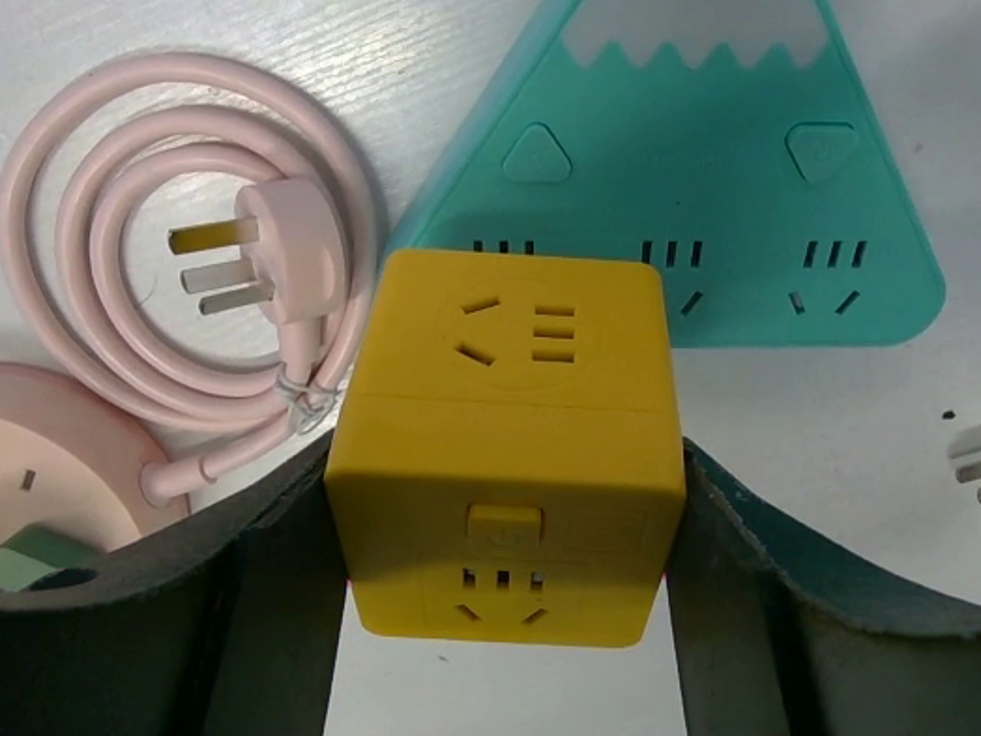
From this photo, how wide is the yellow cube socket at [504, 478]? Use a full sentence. The width of the yellow cube socket at [504, 478] is 0.057 metres.
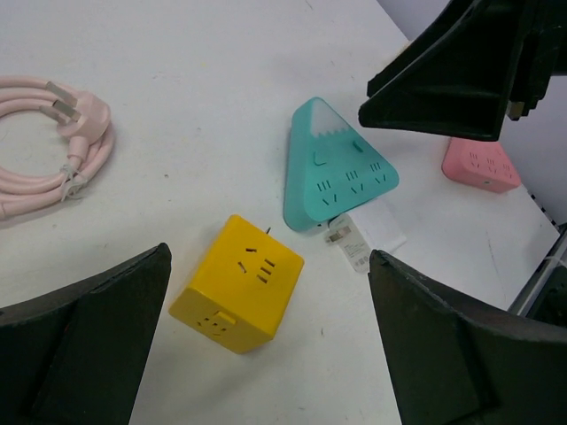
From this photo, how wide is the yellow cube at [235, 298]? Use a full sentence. The width of the yellow cube at [235, 298] is 0.056 metres.
